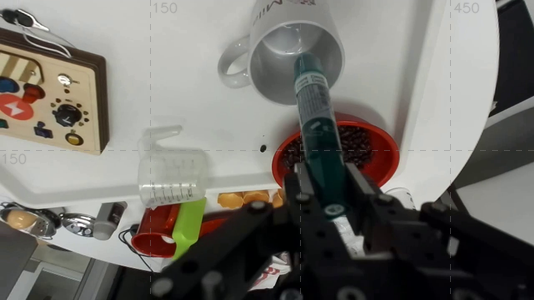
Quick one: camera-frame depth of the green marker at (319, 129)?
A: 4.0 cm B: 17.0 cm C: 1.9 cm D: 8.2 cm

B: 17.0 cm

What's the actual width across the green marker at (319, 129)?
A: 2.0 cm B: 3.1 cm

A: 2.0 cm

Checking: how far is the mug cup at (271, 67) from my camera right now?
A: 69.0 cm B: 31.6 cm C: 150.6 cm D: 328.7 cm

B: 31.6 cm

